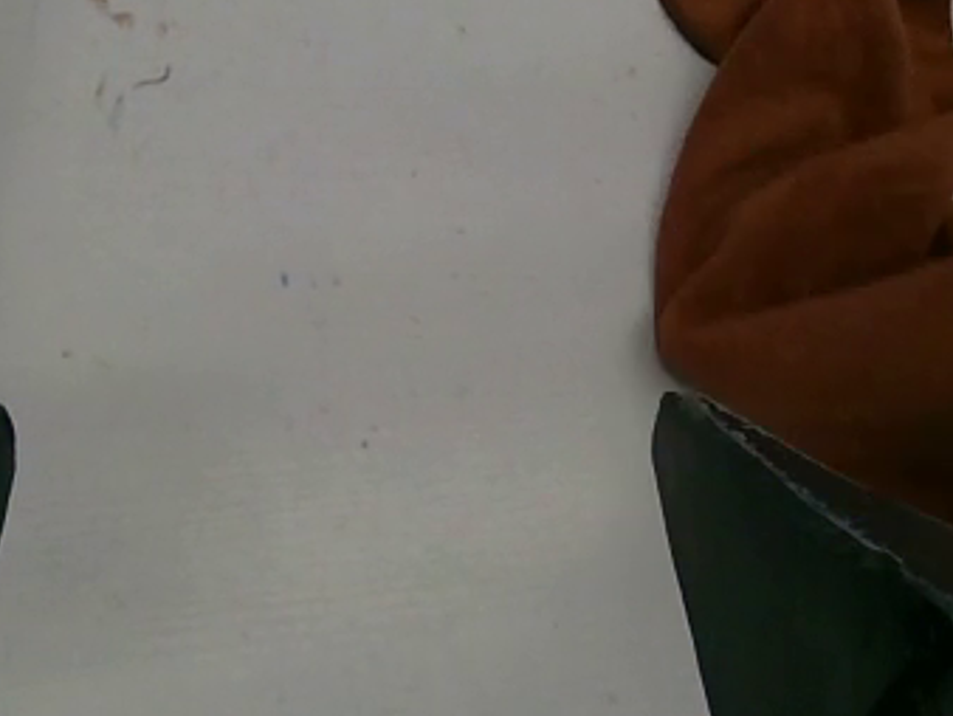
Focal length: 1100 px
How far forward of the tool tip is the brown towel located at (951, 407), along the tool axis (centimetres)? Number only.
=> 10.7
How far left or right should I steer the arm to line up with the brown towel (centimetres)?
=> right: 18.4
